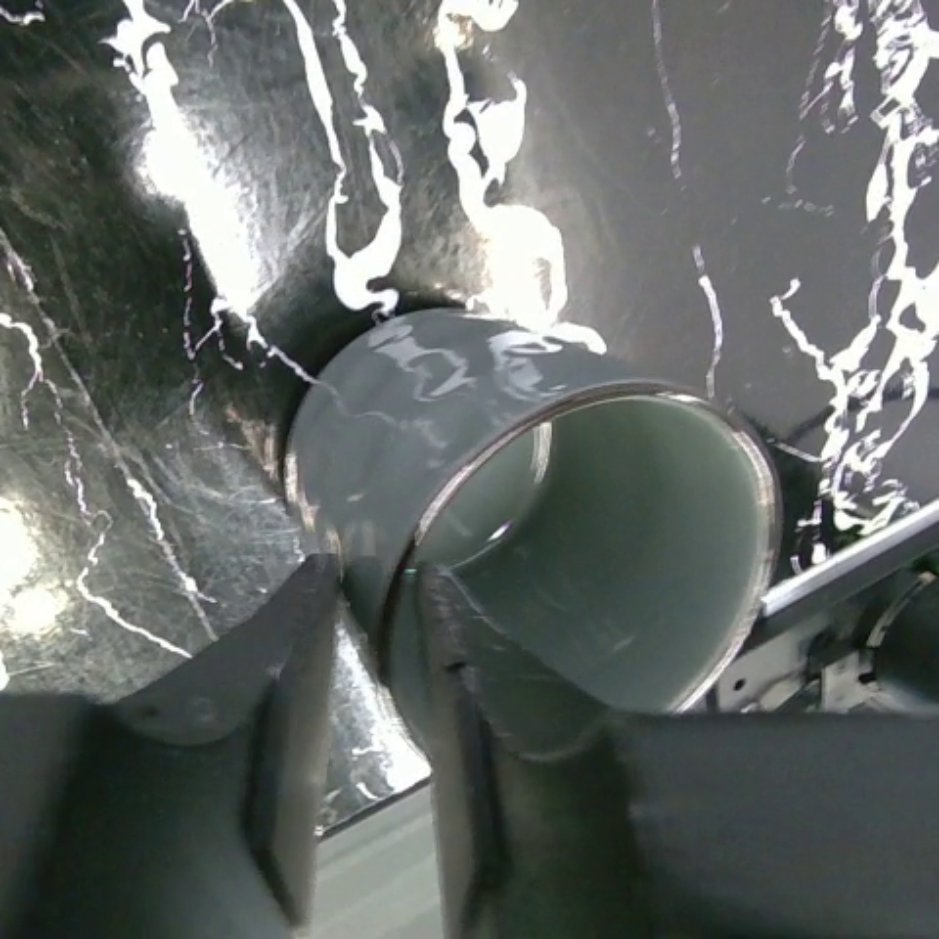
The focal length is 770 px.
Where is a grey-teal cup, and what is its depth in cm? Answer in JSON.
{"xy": [593, 499], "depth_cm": 20.1}
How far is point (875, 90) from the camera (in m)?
0.228
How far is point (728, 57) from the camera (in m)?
0.207
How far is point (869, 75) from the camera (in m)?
0.225
